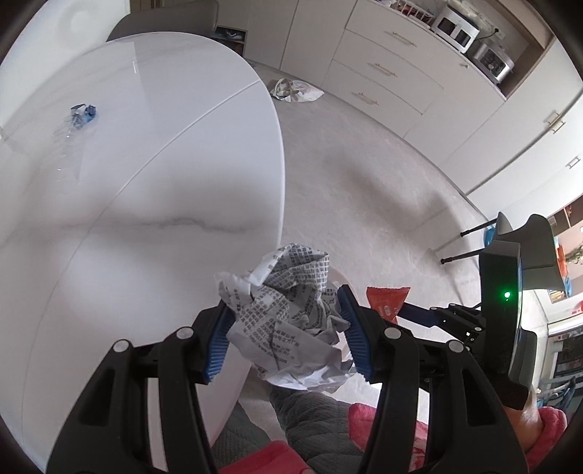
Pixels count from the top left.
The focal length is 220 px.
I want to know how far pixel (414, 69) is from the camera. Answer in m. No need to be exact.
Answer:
That's 1.01m.
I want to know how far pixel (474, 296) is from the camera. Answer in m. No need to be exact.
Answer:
That's 1.21m.
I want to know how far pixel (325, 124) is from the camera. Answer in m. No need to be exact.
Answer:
That's 1.41m.
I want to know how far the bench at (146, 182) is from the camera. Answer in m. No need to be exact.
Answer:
That's 0.22m.
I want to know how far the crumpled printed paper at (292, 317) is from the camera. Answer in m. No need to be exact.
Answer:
That's 0.09m.
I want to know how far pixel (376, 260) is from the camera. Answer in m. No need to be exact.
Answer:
That's 1.11m.
